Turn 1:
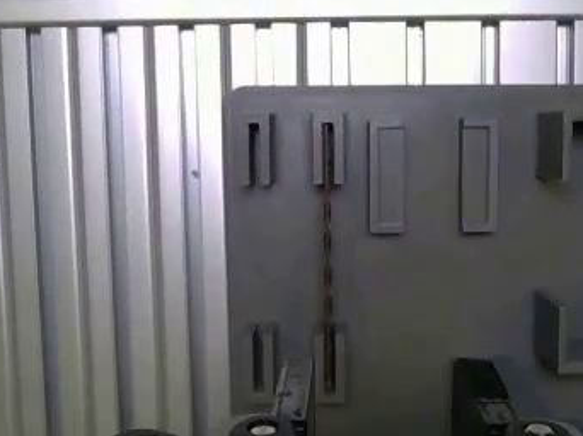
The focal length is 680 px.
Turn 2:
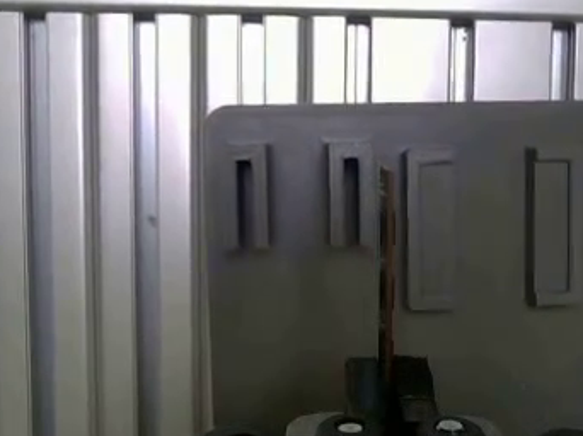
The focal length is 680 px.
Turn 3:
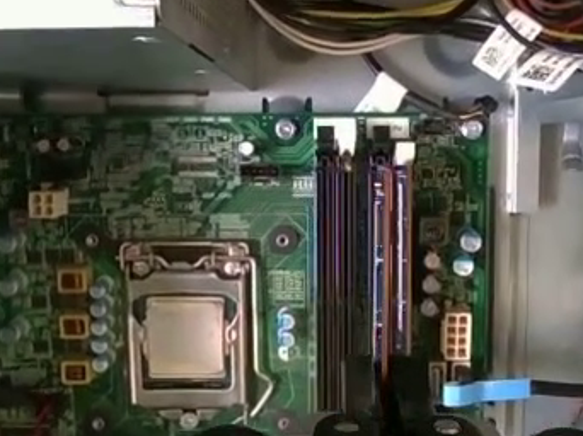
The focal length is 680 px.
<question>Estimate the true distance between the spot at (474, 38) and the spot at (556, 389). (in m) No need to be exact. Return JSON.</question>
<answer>{"value_m": 0.14}</answer>
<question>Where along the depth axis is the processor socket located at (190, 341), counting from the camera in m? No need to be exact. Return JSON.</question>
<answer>{"value_m": 0.27}</answer>
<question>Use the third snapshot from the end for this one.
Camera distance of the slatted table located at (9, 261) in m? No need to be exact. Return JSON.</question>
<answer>{"value_m": 0.37}</answer>
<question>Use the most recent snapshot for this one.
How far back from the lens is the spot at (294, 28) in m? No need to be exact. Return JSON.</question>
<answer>{"value_m": 0.25}</answer>
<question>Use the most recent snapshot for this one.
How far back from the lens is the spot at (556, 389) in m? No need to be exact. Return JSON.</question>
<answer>{"value_m": 0.26}</answer>
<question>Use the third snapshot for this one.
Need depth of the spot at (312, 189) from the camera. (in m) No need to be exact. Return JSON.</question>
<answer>{"value_m": 0.26}</answer>
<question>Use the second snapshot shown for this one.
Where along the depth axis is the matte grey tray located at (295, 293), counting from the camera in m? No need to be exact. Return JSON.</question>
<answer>{"value_m": 0.25}</answer>
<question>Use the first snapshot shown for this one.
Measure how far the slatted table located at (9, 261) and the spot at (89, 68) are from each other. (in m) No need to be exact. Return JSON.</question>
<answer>{"value_m": 0.11}</answer>
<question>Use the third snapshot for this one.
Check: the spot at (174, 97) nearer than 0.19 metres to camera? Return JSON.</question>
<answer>{"value": false}</answer>
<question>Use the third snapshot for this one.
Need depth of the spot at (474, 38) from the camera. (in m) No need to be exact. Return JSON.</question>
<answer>{"value_m": 0.26}</answer>
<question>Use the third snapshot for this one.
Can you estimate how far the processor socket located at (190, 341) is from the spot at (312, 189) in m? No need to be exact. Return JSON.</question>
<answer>{"value_m": 0.08}</answer>
